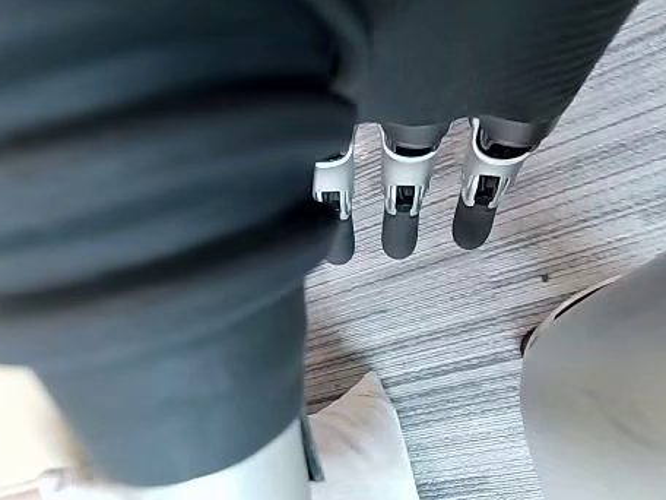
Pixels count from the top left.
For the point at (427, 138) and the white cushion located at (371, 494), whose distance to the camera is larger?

white cushion located at (371, 494)

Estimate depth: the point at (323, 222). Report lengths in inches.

2.7

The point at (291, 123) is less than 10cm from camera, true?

yes

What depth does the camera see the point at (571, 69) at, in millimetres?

89

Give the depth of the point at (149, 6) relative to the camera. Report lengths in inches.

1.7

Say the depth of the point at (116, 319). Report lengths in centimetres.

5.1

